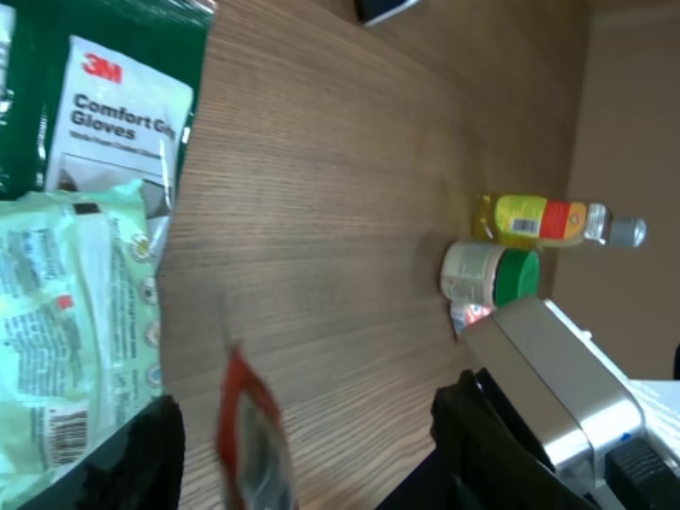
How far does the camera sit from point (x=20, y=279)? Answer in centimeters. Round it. 15
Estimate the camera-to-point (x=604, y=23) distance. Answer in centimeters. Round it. 83
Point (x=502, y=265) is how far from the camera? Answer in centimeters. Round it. 46
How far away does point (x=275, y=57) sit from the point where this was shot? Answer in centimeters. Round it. 27
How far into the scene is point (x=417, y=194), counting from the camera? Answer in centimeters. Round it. 43
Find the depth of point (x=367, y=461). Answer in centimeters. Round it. 44
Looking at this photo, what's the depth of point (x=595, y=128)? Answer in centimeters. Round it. 84
